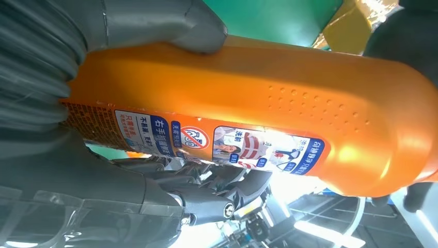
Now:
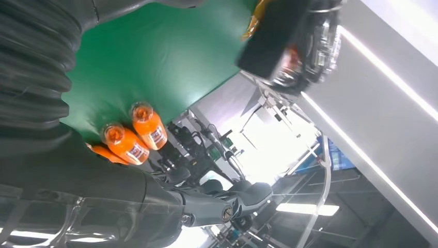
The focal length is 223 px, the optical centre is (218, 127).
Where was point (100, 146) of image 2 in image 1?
hidden
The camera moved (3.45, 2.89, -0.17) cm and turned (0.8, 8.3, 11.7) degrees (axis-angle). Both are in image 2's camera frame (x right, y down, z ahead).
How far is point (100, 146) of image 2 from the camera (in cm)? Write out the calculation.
Same point in image 1: hidden, so can't triangulate
Depth by eye ≈ 58.6 cm
